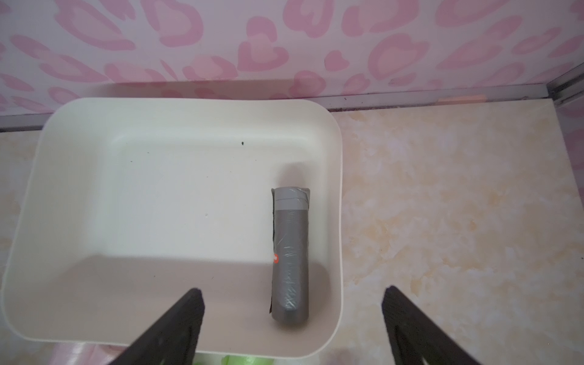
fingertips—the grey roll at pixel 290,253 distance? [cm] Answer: 15.1 cm
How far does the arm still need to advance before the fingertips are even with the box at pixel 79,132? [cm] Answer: 19.9 cm
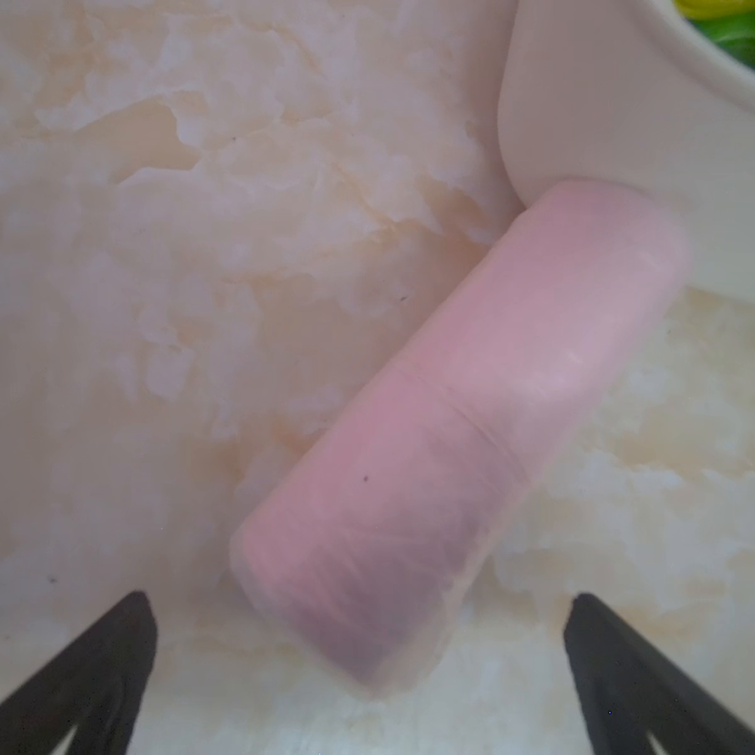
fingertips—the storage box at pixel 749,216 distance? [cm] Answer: 12.7 cm
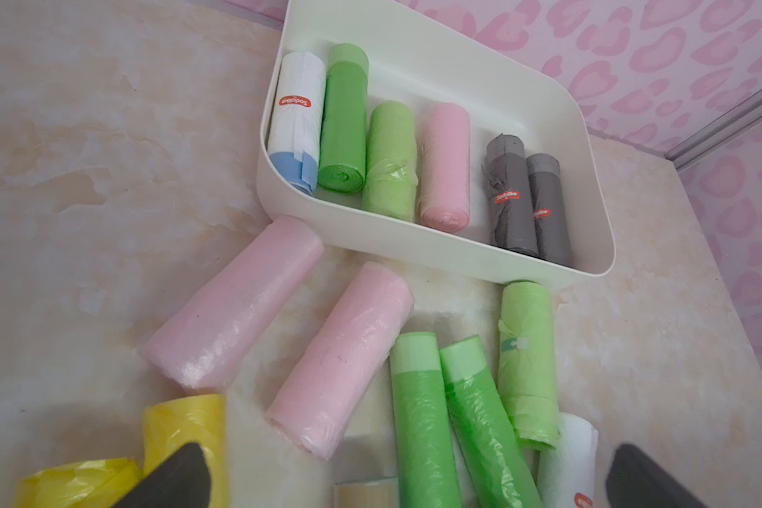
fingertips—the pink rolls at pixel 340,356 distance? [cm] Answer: 19.6 cm
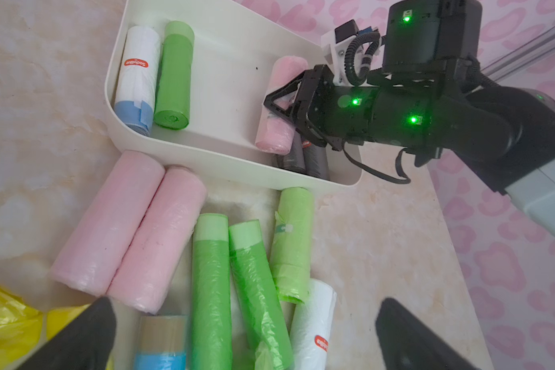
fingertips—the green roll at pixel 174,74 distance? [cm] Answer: 30.6 cm
